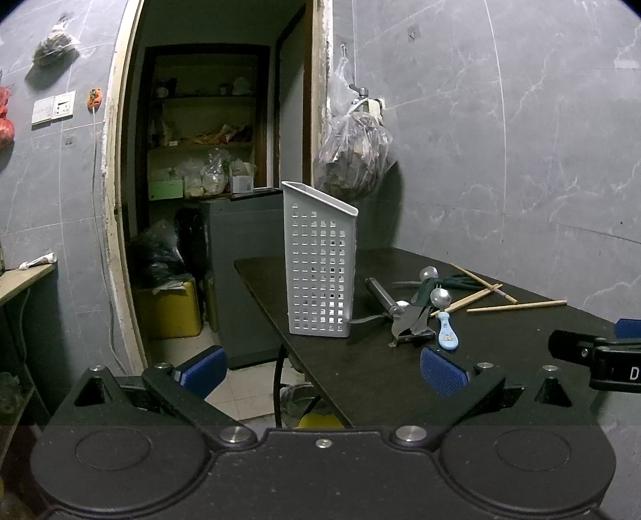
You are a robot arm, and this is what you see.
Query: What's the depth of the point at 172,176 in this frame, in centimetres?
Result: 186.0 centimetres
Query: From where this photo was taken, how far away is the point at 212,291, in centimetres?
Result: 137.7 centimetres
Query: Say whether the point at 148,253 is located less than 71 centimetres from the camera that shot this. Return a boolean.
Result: false
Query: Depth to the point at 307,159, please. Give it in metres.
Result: 1.090 metres
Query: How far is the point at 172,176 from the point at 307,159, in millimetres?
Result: 1303 millimetres
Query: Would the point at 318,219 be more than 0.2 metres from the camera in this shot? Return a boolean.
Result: true
